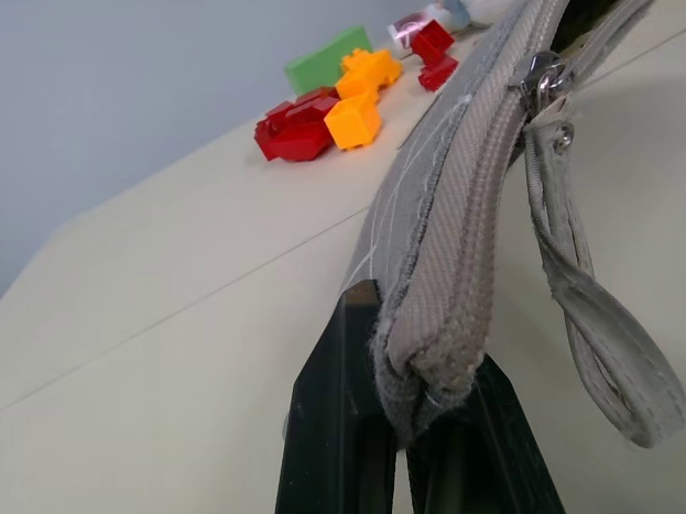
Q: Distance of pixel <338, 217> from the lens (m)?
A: about 0.283 metres
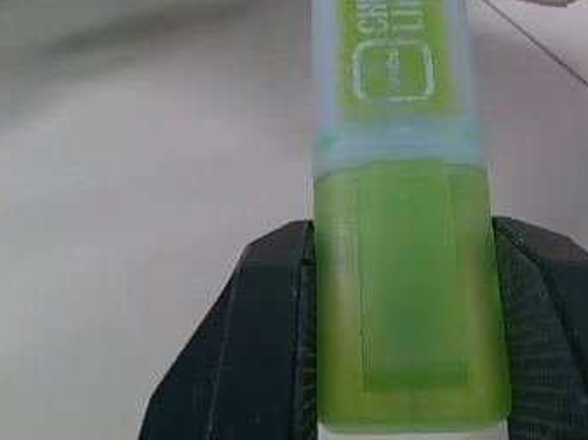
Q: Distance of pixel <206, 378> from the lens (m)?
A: about 0.066 metres
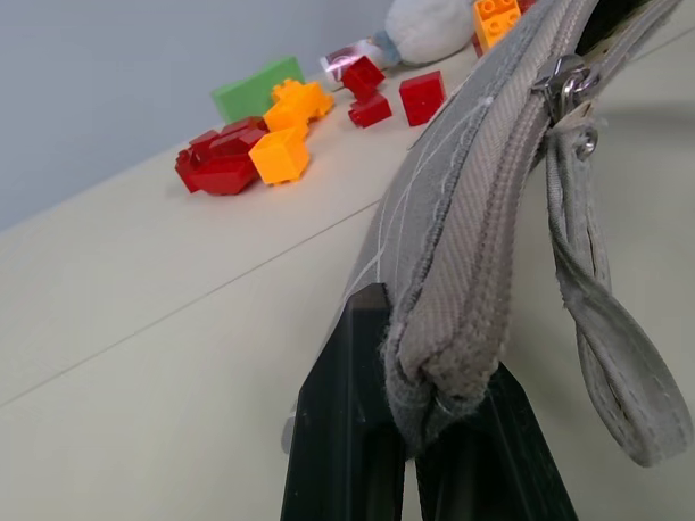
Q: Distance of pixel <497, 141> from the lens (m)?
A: about 0.069 metres
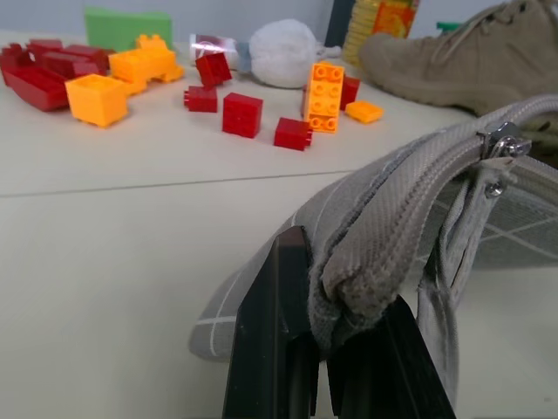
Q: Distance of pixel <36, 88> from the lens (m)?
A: about 0.279 metres
